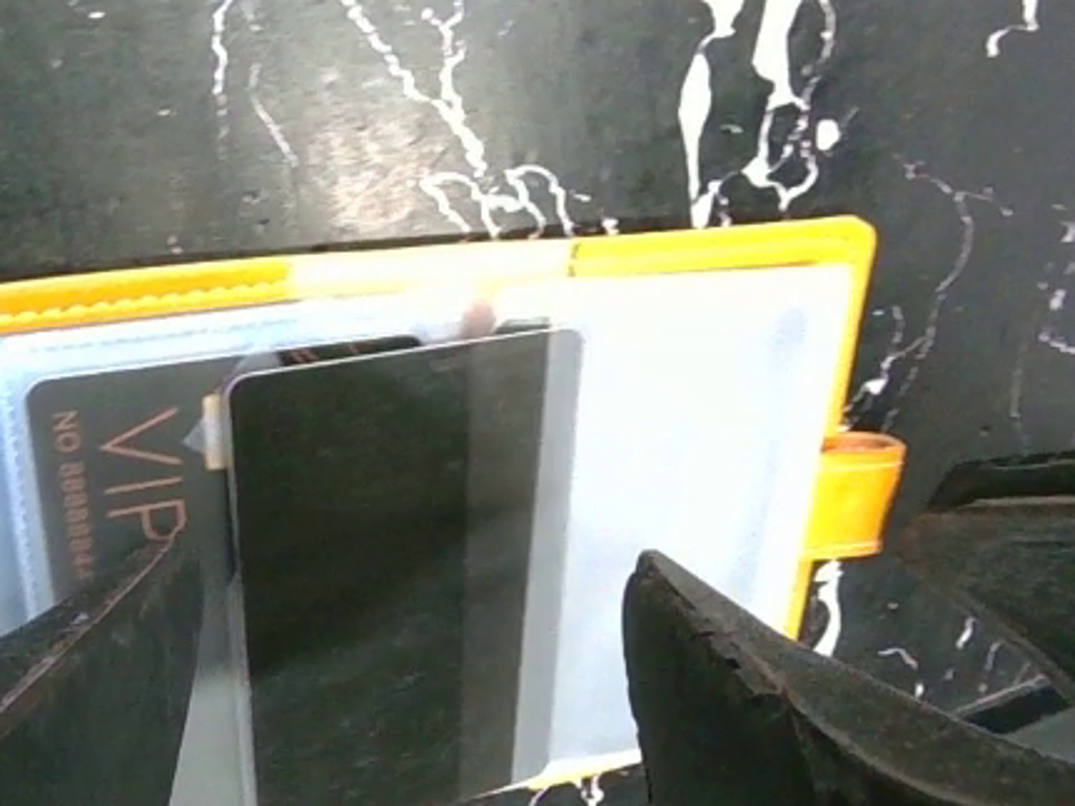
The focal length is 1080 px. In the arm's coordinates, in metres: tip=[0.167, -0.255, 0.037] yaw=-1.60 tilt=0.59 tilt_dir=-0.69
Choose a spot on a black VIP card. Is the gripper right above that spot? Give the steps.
Black VIP card: pixel (382, 440)
Going straight down, the gripper lands at: (363, 515)
Offset right in the picture: about 0.004 m
Offset up in the picture: about 0.012 m
Picture right, in the arm's axes = (cos(yaw), sin(yaw)) = (cos(-1.60), sin(-1.60)) = (-0.029, -1.000)
Picture up, in the arm's axes = (-sin(yaw), cos(yaw)) = (1.000, -0.029)
Move = offset right * picture right + offset up * picture up = 0.004 * (-0.029, -1.000) + 0.012 * (1.000, -0.029) = (0.012, -0.004) m
Target = tip + move = (0.167, -0.255) + (0.012, -0.004) = (0.179, -0.259) m
Distance to move = sqrt(0.012^2 + (-0.004)^2) = 0.013 m
Lined up (within 0.02 m)? 0.013 < 0.02, so yes
